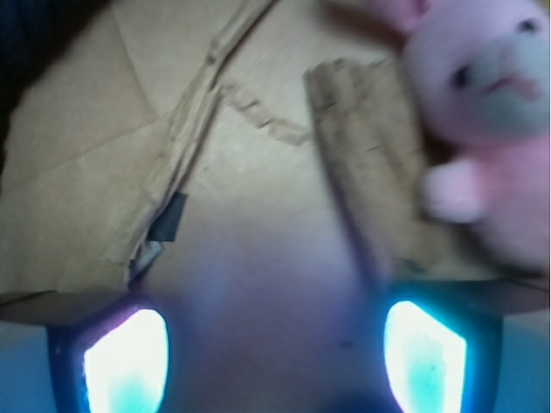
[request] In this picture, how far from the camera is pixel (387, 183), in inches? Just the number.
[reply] 2.7
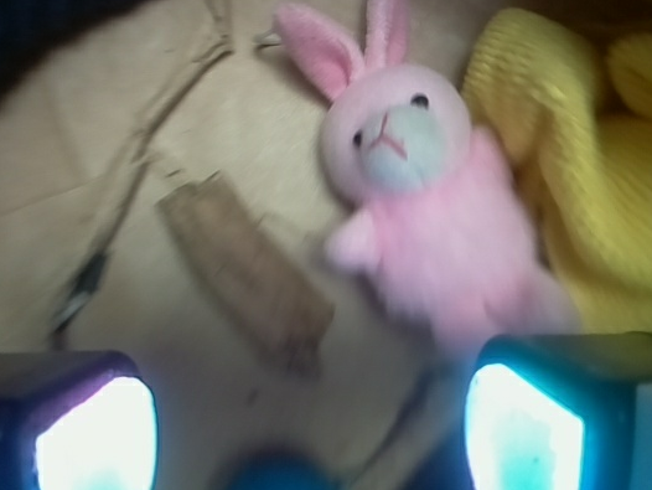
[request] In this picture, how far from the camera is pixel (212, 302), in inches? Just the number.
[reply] 4.5
